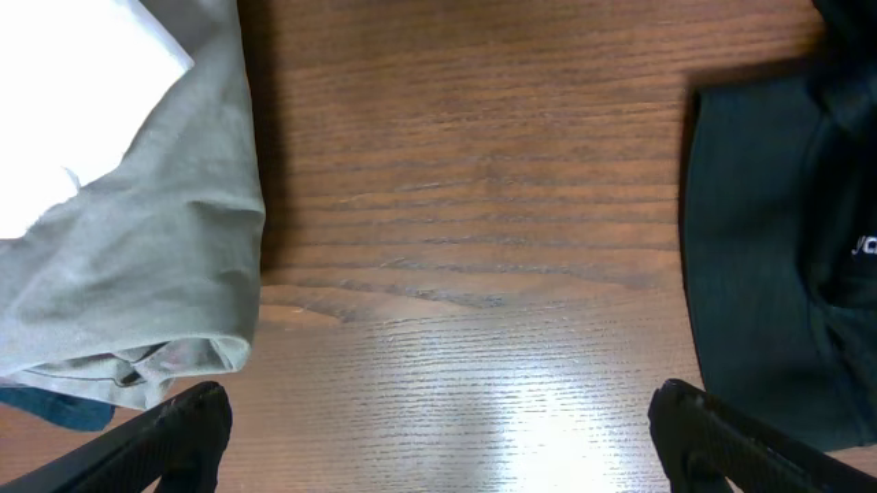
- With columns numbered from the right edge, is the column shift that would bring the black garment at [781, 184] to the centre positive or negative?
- positive
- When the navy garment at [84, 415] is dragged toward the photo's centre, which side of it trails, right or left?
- left
